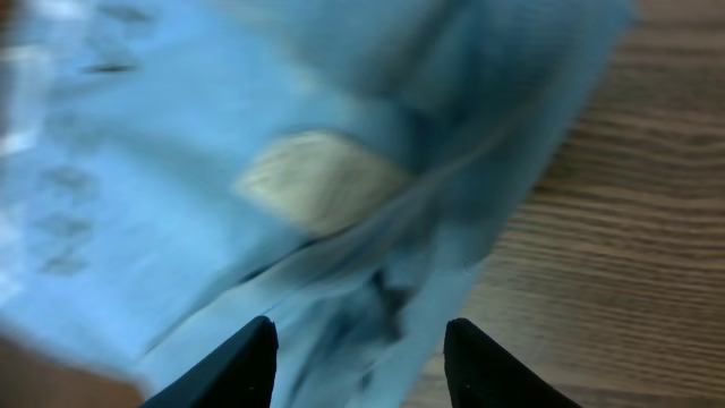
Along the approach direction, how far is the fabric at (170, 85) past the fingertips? About 0.045 m.
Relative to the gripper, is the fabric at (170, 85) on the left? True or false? True.
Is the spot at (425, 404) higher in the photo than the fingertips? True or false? False.
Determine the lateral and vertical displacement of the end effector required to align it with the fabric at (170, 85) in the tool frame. Left: 0.058 m and up: 0.057 m.
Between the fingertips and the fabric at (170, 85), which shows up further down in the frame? The fingertips.
